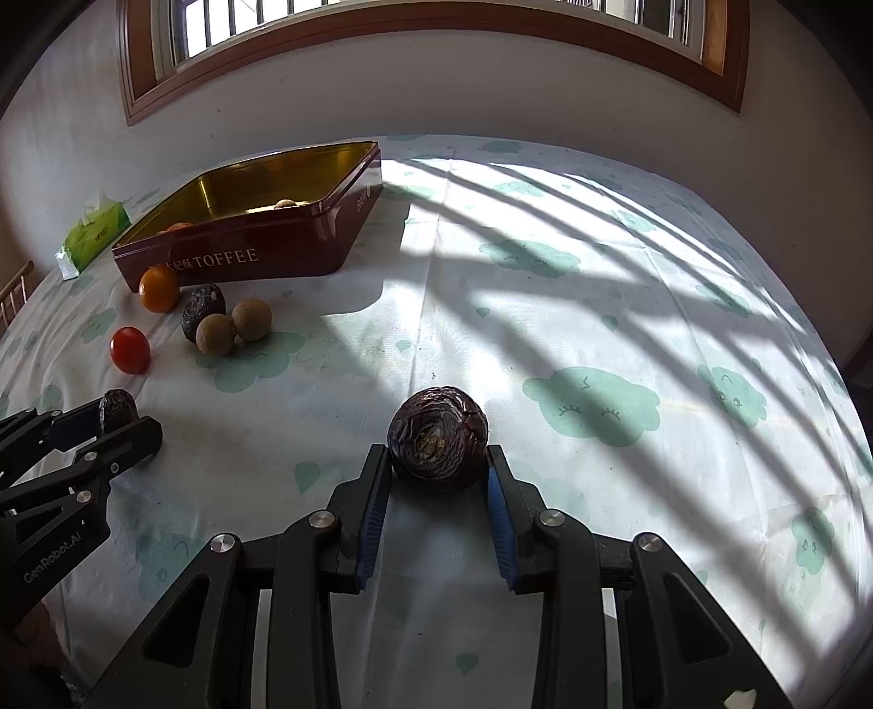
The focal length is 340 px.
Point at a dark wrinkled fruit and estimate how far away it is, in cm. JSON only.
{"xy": [437, 434], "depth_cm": 10.9}
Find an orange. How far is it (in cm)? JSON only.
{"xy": [159, 284], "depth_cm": 17.6}
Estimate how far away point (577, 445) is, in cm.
13.0
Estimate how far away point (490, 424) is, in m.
0.14
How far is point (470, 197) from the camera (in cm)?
28.8
